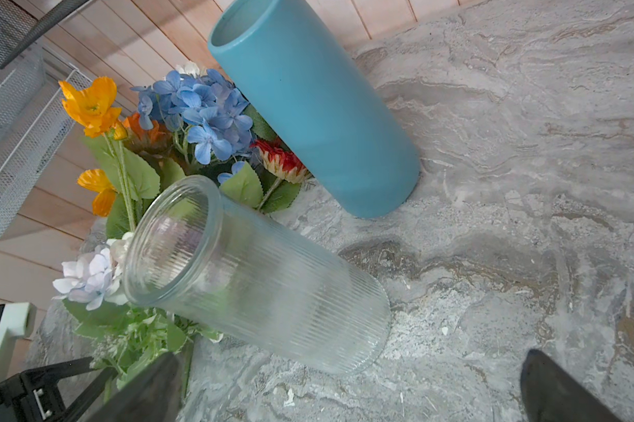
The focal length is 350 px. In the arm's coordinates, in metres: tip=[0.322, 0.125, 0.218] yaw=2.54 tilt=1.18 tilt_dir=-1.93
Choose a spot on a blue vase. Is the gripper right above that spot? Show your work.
Blue vase: pixel (275, 48)
Where the gripper would land: (496, 418)
Error right in the image ≈ -0.052 m
Error up in the image ≈ 0.177 m
Image right, in the arm's axes = (cos(yaw), sin(yaw)) = (cos(2.54), sin(2.54)) = (-0.824, 0.566)
Image up, in the arm's axes = (-sin(yaw), cos(yaw)) = (-0.566, -0.824)
Move = error right × image right + error up × image up = -0.052 × (-0.824, 0.566) + 0.177 × (-0.566, -0.824) = (-0.057, -0.175) m
Goal = tip + move = (0.322, 0.125) + (-0.057, -0.175) = (0.265, -0.050) m
Length of the move = √((-0.057)² + (-0.175)²) = 0.184 m
Lined up (within 0.02 m)? 0.184 ≥ 0.02, so no
